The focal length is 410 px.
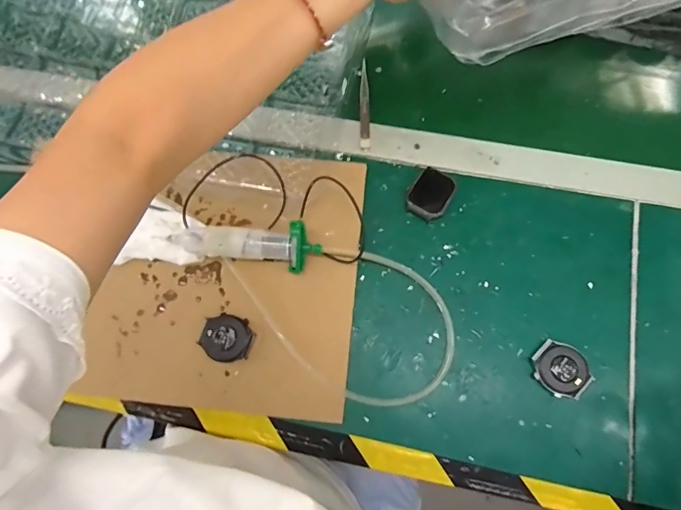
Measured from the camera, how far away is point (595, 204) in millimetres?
423

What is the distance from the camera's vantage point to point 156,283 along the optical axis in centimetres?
42.1

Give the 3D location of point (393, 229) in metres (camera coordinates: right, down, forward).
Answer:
(0.054, -0.026, 0.428)

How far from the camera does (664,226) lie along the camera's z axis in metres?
0.415

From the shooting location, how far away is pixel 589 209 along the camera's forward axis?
1.380 ft

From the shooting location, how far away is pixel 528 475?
14.23 inches

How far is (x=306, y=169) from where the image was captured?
0.443 meters

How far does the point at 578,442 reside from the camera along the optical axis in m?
0.367

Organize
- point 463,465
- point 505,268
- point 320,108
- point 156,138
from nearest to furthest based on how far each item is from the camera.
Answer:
point 156,138 < point 463,465 < point 505,268 < point 320,108

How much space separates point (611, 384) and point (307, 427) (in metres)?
0.283

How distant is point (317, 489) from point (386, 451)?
7.3cm

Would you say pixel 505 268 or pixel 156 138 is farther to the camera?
pixel 505 268

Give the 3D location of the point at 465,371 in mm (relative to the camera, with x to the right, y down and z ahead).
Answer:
(118, 110, 389)

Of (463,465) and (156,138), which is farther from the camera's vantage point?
(463,465)

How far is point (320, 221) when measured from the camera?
42.9cm

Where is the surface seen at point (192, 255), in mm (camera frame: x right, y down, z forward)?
(-147, 1, 413)

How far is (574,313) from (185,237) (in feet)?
1.250

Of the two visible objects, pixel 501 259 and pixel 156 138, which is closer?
pixel 156 138

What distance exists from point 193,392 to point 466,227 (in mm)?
313

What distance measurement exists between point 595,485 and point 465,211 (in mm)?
273

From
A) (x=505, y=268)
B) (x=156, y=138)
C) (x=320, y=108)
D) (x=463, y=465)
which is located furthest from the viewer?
(x=320, y=108)

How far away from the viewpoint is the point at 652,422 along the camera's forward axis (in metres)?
0.370

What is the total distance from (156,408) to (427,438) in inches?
10.02
